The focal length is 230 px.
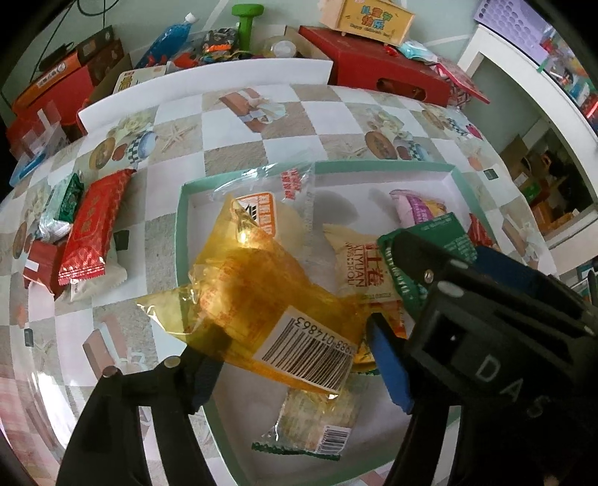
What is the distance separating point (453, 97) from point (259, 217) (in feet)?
2.42

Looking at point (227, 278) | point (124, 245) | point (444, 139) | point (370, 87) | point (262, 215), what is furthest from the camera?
point (370, 87)

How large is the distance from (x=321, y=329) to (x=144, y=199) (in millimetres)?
191

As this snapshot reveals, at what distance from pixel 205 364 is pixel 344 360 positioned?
2.48 inches

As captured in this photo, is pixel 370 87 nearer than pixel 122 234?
No

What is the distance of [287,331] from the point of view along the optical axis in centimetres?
8.6

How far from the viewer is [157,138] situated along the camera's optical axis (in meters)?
0.20

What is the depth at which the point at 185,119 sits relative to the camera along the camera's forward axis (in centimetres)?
20.9

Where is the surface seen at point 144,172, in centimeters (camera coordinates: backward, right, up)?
(-18.1, -15.3, 8.4)

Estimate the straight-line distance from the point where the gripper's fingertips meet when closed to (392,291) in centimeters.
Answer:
6.0

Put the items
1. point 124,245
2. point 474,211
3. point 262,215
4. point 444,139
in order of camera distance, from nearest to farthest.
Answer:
1. point 262,215
2. point 124,245
3. point 474,211
4. point 444,139

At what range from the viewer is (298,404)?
11.6 cm

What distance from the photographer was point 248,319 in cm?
8.1

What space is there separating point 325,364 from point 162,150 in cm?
24.3

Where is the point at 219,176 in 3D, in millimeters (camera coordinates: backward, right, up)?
(-157, -58, 60)

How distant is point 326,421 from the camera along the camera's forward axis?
11.4cm

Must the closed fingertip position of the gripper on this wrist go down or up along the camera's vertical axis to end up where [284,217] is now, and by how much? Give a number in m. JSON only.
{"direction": "up", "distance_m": 0.056}

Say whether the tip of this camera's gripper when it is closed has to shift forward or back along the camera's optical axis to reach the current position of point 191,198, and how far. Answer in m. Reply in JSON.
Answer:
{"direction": "forward", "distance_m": 0.032}

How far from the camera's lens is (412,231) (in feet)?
0.40

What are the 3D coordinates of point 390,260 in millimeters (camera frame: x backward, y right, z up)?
(-124, 52, -2)

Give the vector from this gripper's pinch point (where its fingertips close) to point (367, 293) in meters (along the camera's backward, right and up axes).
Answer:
(-0.005, 0.042, 0.013)

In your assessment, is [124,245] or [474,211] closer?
[124,245]

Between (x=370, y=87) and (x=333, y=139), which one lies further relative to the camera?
(x=370, y=87)

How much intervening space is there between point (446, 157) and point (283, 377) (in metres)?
0.34

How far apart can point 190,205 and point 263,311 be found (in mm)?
126

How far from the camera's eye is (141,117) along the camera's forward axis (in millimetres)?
203

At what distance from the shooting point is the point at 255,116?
0.22m
